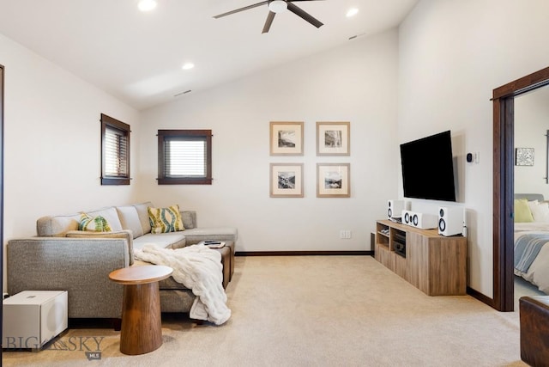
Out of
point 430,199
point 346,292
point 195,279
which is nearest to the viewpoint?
point 195,279

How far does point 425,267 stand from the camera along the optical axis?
3613 mm

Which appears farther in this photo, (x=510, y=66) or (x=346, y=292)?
(x=346, y=292)

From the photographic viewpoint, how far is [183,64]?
422cm

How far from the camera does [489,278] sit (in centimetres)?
327

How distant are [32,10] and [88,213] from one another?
201cm

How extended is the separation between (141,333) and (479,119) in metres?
3.75

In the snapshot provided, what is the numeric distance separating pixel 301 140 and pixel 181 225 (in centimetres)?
240

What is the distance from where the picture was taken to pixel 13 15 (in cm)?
249

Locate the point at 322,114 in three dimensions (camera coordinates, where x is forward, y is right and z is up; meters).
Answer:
(5.50, 0.83, 1.17)

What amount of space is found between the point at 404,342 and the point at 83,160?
3.85 meters

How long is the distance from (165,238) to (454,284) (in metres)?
3.54

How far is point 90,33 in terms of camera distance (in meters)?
3.00

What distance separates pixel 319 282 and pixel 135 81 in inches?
139

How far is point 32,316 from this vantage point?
228 centimetres

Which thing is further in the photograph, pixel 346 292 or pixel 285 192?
pixel 285 192

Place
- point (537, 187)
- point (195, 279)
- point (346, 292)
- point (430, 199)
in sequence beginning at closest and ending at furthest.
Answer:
point (195, 279) < point (346, 292) < point (430, 199) < point (537, 187)

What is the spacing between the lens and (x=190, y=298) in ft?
9.07

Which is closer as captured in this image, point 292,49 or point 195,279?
point 195,279

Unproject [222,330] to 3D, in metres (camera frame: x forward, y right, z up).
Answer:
(2.67, -0.43, -1.21)

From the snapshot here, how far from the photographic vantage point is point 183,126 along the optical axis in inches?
217

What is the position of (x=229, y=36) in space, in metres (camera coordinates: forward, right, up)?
(3.90, -0.54, 1.77)

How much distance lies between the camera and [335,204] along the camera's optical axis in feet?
18.1
